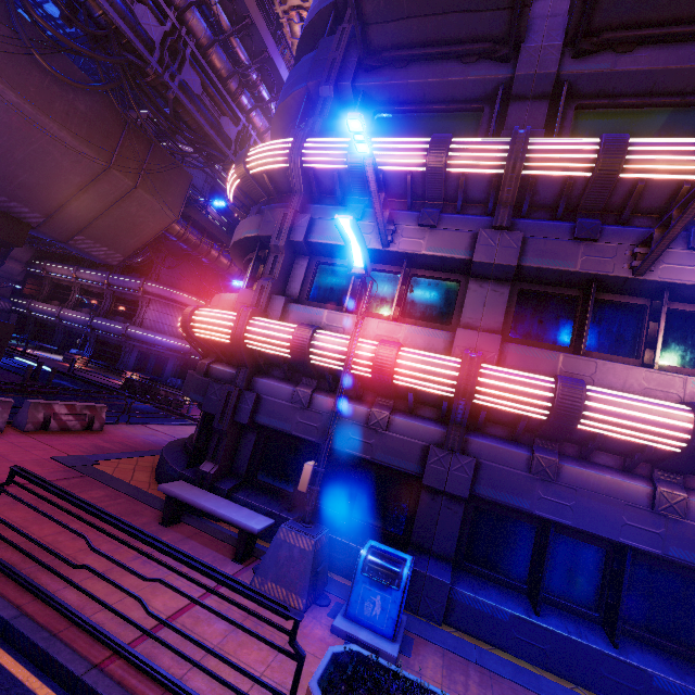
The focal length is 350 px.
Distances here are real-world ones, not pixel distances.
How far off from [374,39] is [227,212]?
142 ft

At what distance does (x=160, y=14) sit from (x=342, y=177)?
42.6ft

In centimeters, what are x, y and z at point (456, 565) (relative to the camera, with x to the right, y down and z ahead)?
(216, 431, 689)

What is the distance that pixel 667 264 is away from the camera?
6.46 metres

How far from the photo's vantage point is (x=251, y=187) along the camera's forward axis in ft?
32.8

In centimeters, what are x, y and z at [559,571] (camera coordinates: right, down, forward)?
(399, 421, 653)

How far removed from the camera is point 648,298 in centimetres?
689

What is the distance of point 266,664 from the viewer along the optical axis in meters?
4.38

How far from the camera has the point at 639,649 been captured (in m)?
5.71

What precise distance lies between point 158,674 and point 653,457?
7.67 meters

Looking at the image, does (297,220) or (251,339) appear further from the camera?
(297,220)

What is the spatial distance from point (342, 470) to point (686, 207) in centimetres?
771

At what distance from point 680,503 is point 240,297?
9.53 m

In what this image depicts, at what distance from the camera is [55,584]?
4746mm

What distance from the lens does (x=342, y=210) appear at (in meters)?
8.77

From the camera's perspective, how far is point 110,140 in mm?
15992

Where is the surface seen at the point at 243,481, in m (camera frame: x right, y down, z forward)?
(-2.55, 3.29, 8.53)

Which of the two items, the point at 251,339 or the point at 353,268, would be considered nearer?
the point at 353,268

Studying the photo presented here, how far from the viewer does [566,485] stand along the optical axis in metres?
6.19

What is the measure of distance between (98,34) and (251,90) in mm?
7281

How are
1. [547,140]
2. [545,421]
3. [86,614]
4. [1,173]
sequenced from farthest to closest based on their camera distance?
[1,173] → [547,140] → [545,421] → [86,614]

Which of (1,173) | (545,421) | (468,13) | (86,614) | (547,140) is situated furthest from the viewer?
(1,173)

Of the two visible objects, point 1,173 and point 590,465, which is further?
point 1,173
